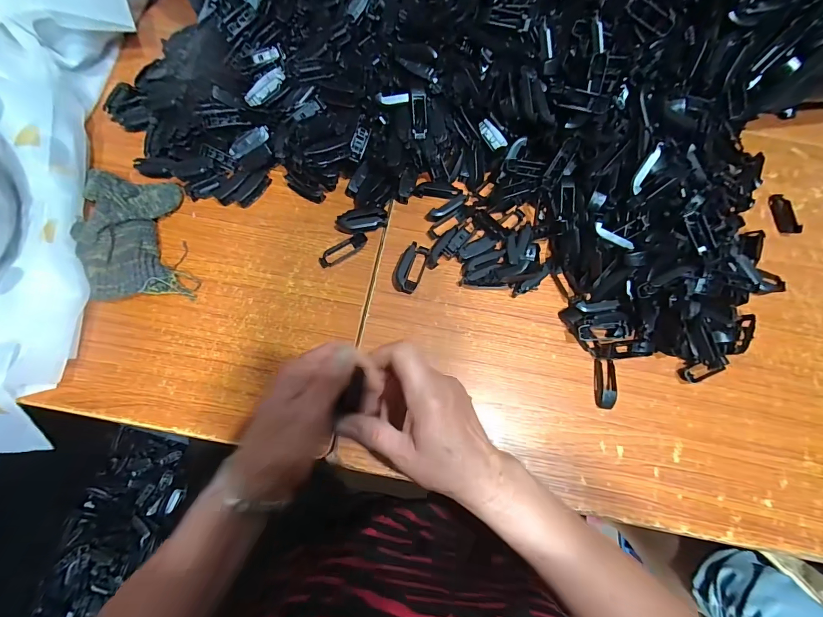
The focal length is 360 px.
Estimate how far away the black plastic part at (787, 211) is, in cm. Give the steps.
Opposite edges: (773, 194), (793, 234)
Actual size: about 5.5 cm
Size in the image = sqrt((793 - 773)^2 + (234 - 194)^2) = 45 px
Depth = focal length * actual size / size in the image = 360 * 5.5 / 45 = 44.0 cm
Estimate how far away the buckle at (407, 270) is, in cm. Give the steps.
Opposite edges: (416, 242), (397, 290)
Actual size: about 5.7 cm
Size in the image = sqrt((416 - 397)^2 + (290 - 242)^2) = 52 px
Depth = focal length * actual size / size in the image = 360 * 5.7 / 52 = 39.5 cm
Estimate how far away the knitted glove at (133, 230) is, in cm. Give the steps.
Opposite edges: (107, 171), (107, 301)
Actual size: about 13.9 cm
Size in the image = 301 - 171 = 130 px
Depth = focal length * actual size / size in the image = 360 * 13.9 / 130 = 38.5 cm
